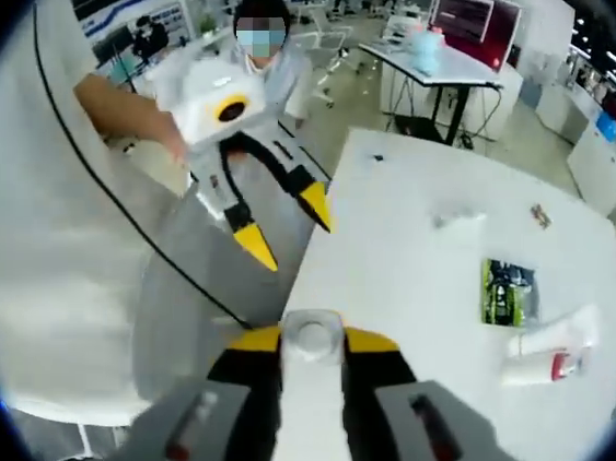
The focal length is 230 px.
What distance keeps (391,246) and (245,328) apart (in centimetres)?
25.4

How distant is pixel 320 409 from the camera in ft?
0.785

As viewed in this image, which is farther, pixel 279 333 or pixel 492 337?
pixel 492 337

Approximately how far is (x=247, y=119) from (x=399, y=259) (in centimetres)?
29.1

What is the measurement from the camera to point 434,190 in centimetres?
39.8

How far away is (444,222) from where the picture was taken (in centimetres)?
34.3

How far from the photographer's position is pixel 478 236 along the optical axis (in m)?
0.336

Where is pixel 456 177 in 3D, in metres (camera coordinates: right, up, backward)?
(0.319, 0.113, -0.409)

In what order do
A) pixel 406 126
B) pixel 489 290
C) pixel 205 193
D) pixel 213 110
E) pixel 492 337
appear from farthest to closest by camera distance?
pixel 406 126, pixel 489 290, pixel 492 337, pixel 205 193, pixel 213 110

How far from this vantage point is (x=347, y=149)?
0.483 metres

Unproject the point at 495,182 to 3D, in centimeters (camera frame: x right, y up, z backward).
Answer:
(43.1, 10.8, -39.1)

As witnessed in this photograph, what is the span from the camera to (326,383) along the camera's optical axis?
25.8cm

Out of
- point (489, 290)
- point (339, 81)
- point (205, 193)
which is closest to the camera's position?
point (205, 193)

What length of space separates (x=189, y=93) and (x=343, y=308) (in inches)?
12.12

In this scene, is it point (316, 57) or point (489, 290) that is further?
point (316, 57)

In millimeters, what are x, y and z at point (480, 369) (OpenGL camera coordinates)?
(260, -213, -223)

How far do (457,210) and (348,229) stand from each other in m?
0.221

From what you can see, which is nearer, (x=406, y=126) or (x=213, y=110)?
(x=213, y=110)

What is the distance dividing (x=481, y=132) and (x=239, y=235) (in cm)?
230.9

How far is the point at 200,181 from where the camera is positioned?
17.7 cm

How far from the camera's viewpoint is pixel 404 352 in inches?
10.47

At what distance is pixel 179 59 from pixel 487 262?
478 mm

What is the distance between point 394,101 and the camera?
1.620m
